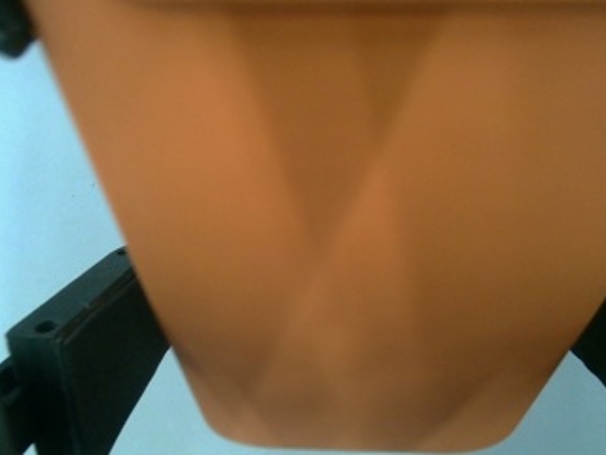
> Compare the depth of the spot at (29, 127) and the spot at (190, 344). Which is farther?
spot at (29, 127)
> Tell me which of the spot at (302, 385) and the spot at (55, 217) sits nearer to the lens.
spot at (302, 385)
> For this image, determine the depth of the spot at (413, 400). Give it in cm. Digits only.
8.6
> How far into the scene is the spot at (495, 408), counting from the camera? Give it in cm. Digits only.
8.9
